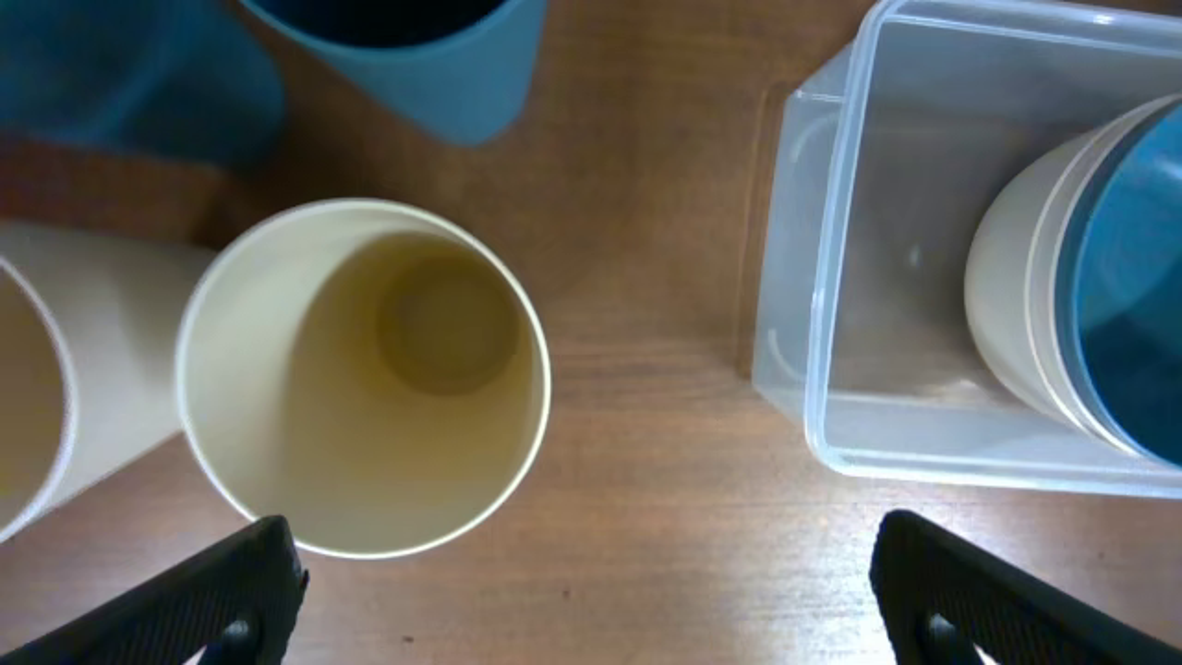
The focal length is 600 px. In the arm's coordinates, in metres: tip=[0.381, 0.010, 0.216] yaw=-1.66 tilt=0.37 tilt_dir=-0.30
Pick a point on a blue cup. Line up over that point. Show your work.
Blue cup: at (436, 54)
Going straight down, the gripper lands at: (556, 358)
Offset right in the image ~ -0.033 m
Offset up in the image ~ 0.094 m
Image right, in the arm's axes = (cos(yaw), sin(yaw)) = (cos(-1.66), sin(-1.66)) = (-0.089, -0.996)
Image up, in the arm's axes = (-sin(yaw), cos(yaw)) = (0.996, -0.089)
Move = offset right * image right + offset up * image up = -0.033 * (-0.089, -0.996) + 0.094 * (0.996, -0.089) = (0.097, 0.025) m
Goal = tip + move = (0.381, 0.010) + (0.097, 0.025) = (0.478, 0.035) m
Distance to move = sqrt(0.097**2 + 0.025**2) = 0.100 m
Lined up before the move (within 0.02 m)? 0.100 >= 0.02, so no
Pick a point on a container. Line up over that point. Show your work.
Container: at (916, 128)
Going straight down, the gripper lands at: (556, 358)
Offset right in the image ~ 0.194 m
Offset up in the image ~ 0.125 m
Image right, in the arm's axes = (cos(yaw), sin(yaw)) = (cos(-1.66), sin(-1.66)) = (-0.089, -0.996)
Image up, in the arm's axes = (-sin(yaw), cos(yaw)) = (0.996, -0.089)
Move = offset right * image right + offset up * image up = 0.194 * (-0.089, -0.996) + 0.125 * (0.996, -0.089) = (0.107, -0.204) m
Goal = tip + move = (0.381, 0.010) + (0.107, -0.204) = (0.488, -0.194) m
Distance to move = sqrt(0.107**2 + (-0.204)**2) = 0.230 m
Lined up before the move (within 0.02 m)? 0.230 >= 0.02, so no
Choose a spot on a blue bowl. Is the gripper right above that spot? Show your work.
Blue bowl: at (1118, 274)
Going straight down, the gripper lands at: (556, 358)
Offset right in the image ~ 0.294 m
Offset up in the image ~ 0.047 m
Image right, in the arm's axes = (cos(yaw), sin(yaw)) = (cos(-1.66), sin(-1.66)) = (-0.089, -0.996)
Image up, in the arm's axes = (-sin(yaw), cos(yaw)) = (0.996, -0.089)
Move = offset right * image right + offset up * image up = 0.294 * (-0.089, -0.996) + 0.047 * (0.996, -0.089) = (0.021, -0.297) m
Goal = tip + move = (0.381, 0.010) + (0.021, -0.297) = (0.402, -0.287) m
Distance to move = sqrt(0.021**2 + (-0.297)**2) = 0.298 m
Lined up (within 0.02 m)? 0.298 >= 0.02, so no
